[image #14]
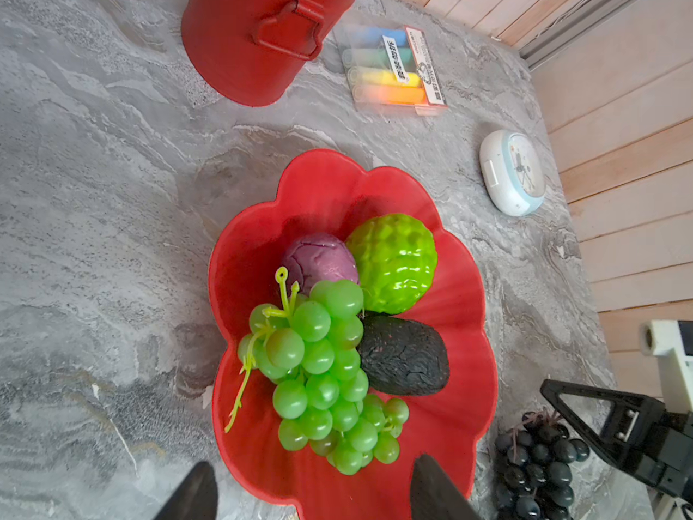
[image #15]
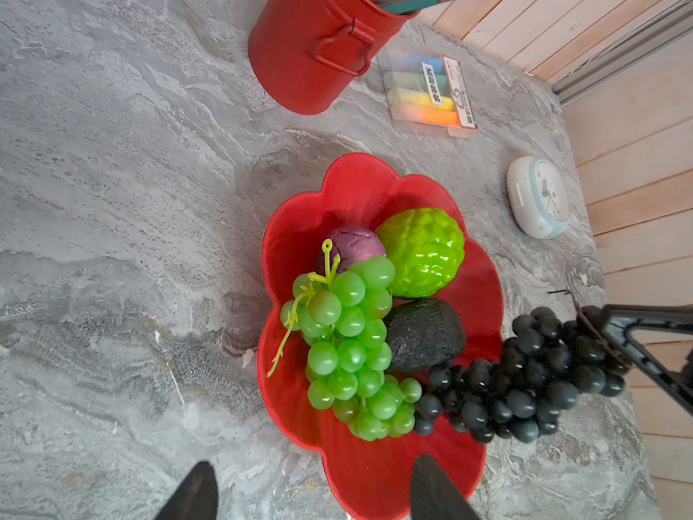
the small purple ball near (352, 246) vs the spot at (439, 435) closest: The small purple ball near (352, 246).
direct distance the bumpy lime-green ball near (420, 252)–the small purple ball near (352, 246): 0.056 m.
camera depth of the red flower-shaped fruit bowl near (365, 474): 0.257 m.
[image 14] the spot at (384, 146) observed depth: 0.383 m.
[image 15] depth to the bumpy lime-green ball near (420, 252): 0.285 m.
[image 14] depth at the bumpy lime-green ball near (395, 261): 0.255 m.
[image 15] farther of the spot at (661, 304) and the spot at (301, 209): The spot at (661, 304).
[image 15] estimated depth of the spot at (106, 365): 0.203 m.
